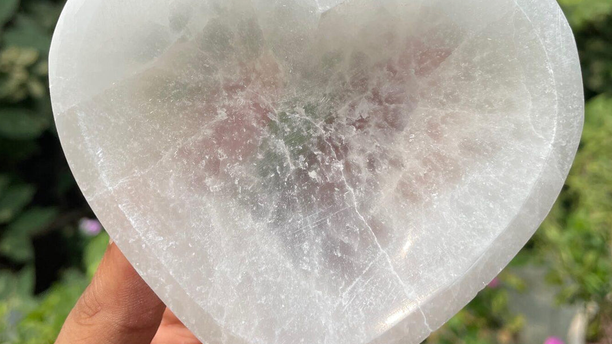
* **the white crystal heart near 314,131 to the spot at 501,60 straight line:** 2.2in
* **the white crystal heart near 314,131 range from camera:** 10.4in
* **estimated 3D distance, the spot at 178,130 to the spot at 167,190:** 0.7in
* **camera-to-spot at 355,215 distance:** 10.5in
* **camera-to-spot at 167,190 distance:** 10.0in
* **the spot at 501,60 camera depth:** 10.2in
